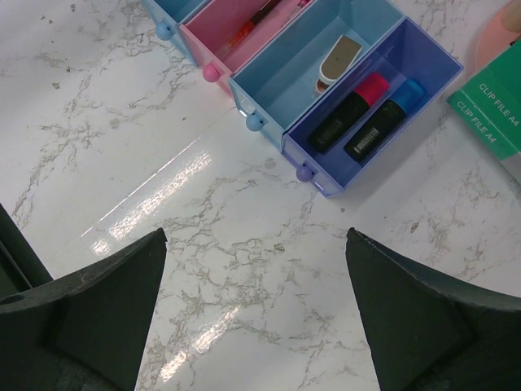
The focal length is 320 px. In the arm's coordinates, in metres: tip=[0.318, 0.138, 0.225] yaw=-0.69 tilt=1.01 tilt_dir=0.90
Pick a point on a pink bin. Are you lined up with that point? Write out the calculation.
Pink bin: at (210, 28)
Where the gripper would land, going straight down: (264, 241)
Error right in the image ≈ -0.055 m
Error up in the image ≈ 0.225 m
Image right, in the arm's axes = (cos(yaw), sin(yaw)) = (cos(-0.69), sin(-0.69)) = (0.771, -0.637)
Image up, in the arm's axes = (-sin(yaw), cos(yaw)) = (0.637, 0.771)
Move = error right · image right + error up · image up = -0.055 · (0.771, -0.637) + 0.225 · (0.637, 0.771) = (0.101, 0.209) m
Target = tip + move = (0.318, 0.138) + (0.101, 0.209) = (0.419, 0.347) m
Length of the move = √(0.101² + 0.209²) = 0.232 m
Lined up (within 0.02 m)? 0.232 ≥ 0.02, so no
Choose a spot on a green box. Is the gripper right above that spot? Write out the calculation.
Green box: at (487, 102)
Where the gripper would land, going straight down: (264, 241)
Error right in the image ≈ 0.224 m
Error up in the image ≈ 0.134 m
Image right, in the arm's axes = (cos(yaw), sin(yaw)) = (cos(-0.69), sin(-0.69)) = (0.771, -0.637)
Image up, in the arm's axes = (-sin(yaw), cos(yaw)) = (0.637, 0.771)
Move = error right · image right + error up · image up = 0.224 · (0.771, -0.637) + 0.134 · (0.637, 0.771) = (0.258, -0.039) m
Target = tip + move = (0.318, 0.138) + (0.258, -0.039) = (0.576, 0.099) m
Length of the move = √(0.258² + (-0.039)²) = 0.261 m
Lined up (within 0.02 m)? 0.261 ≥ 0.02, so no
